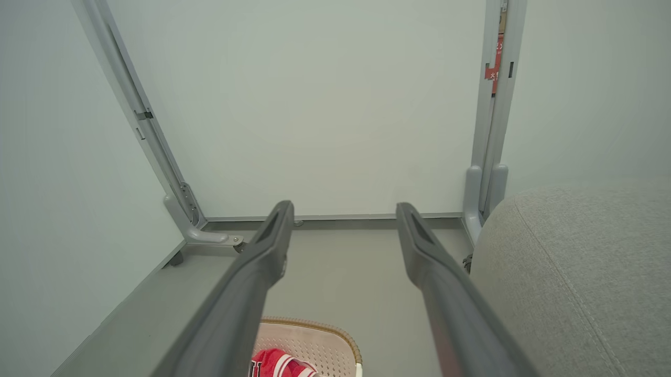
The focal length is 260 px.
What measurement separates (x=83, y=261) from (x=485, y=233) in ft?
2.828

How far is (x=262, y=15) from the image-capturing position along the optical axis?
622 millimetres

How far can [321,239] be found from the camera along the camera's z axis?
2.951 feet

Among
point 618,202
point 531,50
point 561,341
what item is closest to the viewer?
point 561,341

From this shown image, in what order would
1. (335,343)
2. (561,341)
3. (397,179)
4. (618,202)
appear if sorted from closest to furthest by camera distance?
1. (561,341)
2. (618,202)
3. (335,343)
4. (397,179)

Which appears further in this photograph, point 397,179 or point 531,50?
point 397,179

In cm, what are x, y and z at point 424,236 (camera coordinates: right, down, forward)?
(3.2, 1.7, 9.1)

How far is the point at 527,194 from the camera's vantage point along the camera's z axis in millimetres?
405

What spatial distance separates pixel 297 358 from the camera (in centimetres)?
49.8

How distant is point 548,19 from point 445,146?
0.343 m

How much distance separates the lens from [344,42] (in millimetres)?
622

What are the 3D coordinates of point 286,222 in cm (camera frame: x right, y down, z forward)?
(-1.8, 1.3, 9.6)

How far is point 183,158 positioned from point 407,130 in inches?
29.15

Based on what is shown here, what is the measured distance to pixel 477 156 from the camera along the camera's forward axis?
0.698m

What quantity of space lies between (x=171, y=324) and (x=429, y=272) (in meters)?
0.844

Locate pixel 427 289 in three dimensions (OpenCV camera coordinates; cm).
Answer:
(2.8, 3.1, 7.8)

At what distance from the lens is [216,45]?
674 mm

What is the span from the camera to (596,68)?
54.8 centimetres

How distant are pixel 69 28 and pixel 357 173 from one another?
785 mm

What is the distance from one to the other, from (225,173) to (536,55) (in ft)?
3.018

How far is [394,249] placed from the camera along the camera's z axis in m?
0.797

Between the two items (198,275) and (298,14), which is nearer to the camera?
(298,14)

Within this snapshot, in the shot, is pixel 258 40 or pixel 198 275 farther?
pixel 198 275
